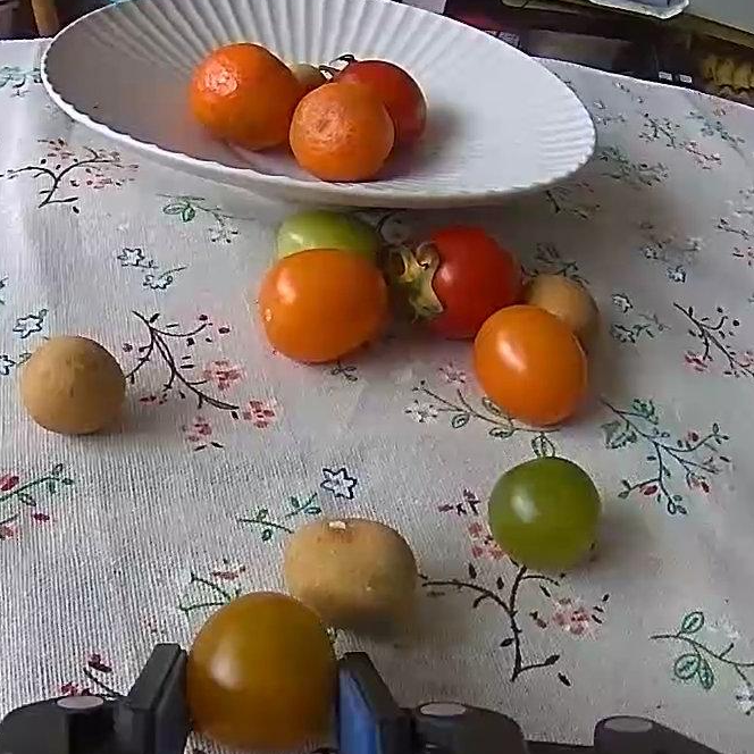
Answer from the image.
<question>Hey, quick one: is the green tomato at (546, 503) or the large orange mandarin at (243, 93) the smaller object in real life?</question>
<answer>The green tomato.</answer>
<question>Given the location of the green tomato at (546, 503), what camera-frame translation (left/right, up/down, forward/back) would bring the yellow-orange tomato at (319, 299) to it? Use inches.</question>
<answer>Right: 2.0 inches, then down: 2.1 inches, then back: 1.5 inches.</answer>
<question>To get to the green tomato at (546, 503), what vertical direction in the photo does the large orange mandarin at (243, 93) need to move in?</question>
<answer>Down.</answer>
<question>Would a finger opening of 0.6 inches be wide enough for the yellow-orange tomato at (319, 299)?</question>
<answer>No.</answer>
